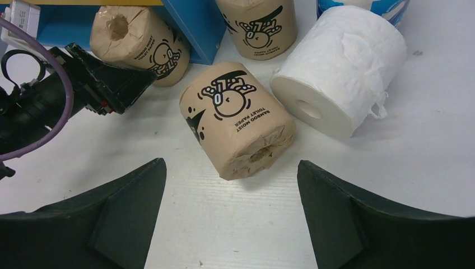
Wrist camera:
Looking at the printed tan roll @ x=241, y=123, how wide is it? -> The true width of the printed tan roll @ x=241, y=123 is 9.8 centimetres.
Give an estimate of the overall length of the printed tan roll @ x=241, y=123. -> Based on the photo, the length of the printed tan roll @ x=241, y=123 is estimated at 14.6 centimetres.
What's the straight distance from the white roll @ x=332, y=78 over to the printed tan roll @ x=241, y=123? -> A straight line from the white roll @ x=332, y=78 to the printed tan roll @ x=241, y=123 would be 9.7 centimetres long.
